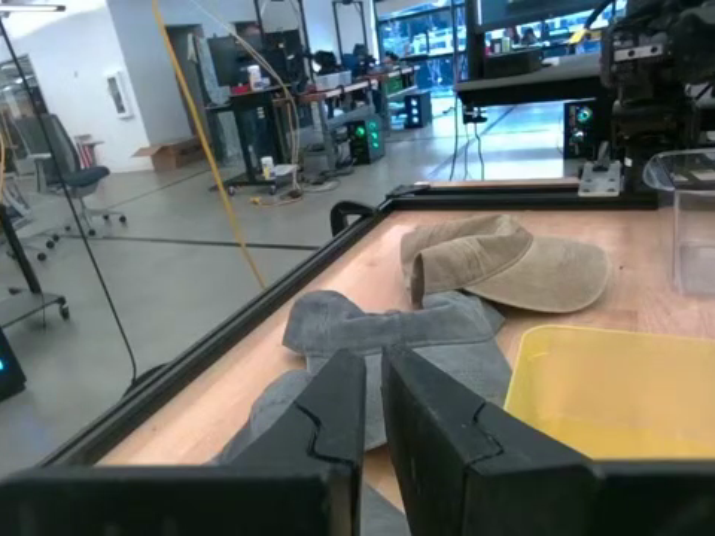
**Question:** i need the depth for the point at x=40, y=302
[feet] Leave out the unit.
**Answer:** 8.1

**Question:** In this picture, how far from the camera is the point at x=688, y=279? [feet] Leave out the unit.
**Answer:** 1.6

**Question:** how far away is the point at x=116, y=398 from the camera in this shot
[feet] Leave out the unit.
**Answer:** 6.0

**Question:** How far is the point at x=554, y=45 located from the point at x=116, y=398? [feet] Leave out the unit.
**Answer:** 6.2

